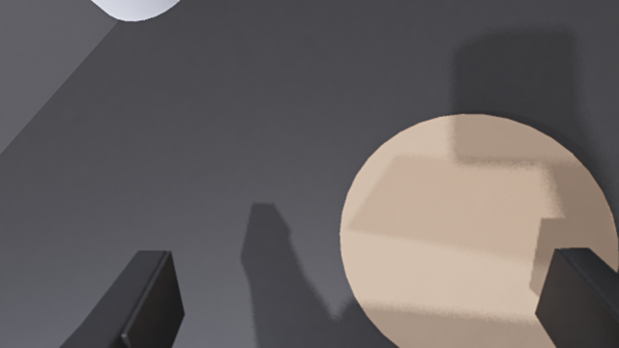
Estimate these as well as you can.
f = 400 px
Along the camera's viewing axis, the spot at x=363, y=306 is 5.5 inches out.
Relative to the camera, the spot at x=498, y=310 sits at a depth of 5.0 inches.
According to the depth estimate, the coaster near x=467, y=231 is 5.3 inches from the camera.
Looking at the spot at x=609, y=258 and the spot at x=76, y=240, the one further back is the spot at x=76, y=240.
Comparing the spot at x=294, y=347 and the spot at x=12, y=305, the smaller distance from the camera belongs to the spot at x=294, y=347.
